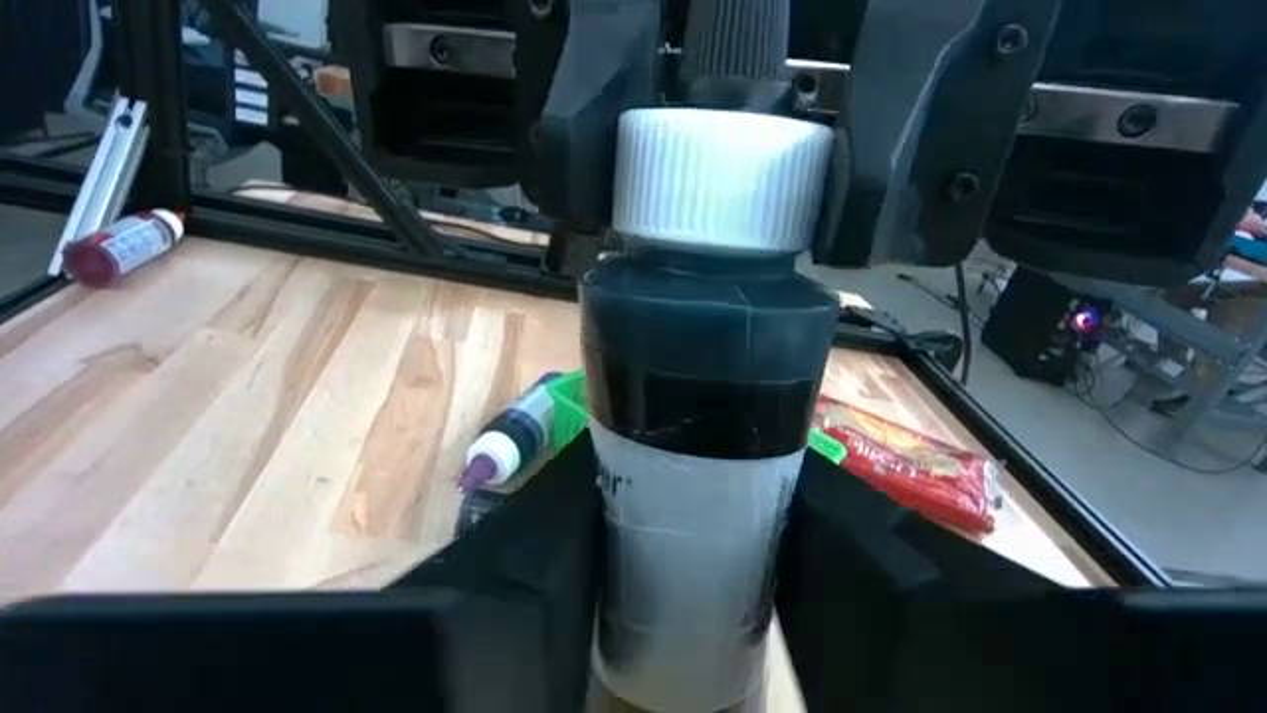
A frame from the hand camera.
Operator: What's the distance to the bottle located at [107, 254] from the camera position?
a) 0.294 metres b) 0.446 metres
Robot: b) 0.446 metres
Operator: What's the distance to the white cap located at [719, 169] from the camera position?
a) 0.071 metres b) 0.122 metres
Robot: a) 0.071 metres
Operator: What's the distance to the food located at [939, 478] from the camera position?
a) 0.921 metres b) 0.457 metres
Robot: b) 0.457 metres
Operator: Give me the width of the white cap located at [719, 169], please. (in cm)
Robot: 1.5 centimetres.
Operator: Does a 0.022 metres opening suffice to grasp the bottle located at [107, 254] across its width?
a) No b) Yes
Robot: a) No
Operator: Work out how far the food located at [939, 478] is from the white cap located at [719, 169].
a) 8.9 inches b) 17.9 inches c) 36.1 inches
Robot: b) 17.9 inches
